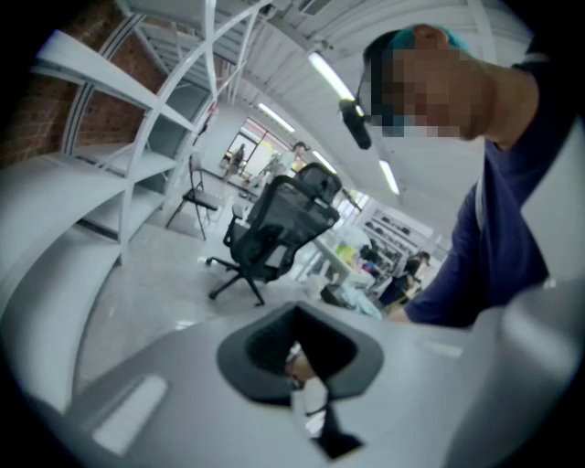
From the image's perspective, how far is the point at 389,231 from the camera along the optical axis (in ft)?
11.293

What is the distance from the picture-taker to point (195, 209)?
66.50 inches

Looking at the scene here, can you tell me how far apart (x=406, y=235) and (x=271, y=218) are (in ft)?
13.130

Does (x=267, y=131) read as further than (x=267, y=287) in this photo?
Yes

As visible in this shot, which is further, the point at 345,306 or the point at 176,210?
the point at 176,210

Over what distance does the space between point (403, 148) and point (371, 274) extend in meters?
2.352

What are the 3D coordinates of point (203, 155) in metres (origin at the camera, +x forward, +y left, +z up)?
(2.704, 2.150, 1.892)

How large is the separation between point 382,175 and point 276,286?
369.4 cm

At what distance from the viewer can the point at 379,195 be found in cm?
386.8

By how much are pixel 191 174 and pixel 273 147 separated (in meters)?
4.119

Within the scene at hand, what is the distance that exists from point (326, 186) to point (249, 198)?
3619 millimetres

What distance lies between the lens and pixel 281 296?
4.342ft

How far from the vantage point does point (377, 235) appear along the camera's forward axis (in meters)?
3.626

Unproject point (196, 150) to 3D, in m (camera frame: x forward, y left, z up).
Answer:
(2.123, 1.896, 1.650)

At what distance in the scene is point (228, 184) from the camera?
4175mm

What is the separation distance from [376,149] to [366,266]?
229.5 centimetres

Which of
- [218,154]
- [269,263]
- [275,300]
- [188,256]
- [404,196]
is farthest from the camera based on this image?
[218,154]

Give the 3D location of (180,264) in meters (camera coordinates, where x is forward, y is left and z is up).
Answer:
(0.889, 0.877, -0.235)

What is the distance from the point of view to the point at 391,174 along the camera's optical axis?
2245mm

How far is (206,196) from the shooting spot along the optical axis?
4.362 ft

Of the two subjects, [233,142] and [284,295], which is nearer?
[284,295]

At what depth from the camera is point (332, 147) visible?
11.394 ft

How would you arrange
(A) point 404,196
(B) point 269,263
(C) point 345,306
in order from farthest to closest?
(A) point 404,196
(B) point 269,263
(C) point 345,306
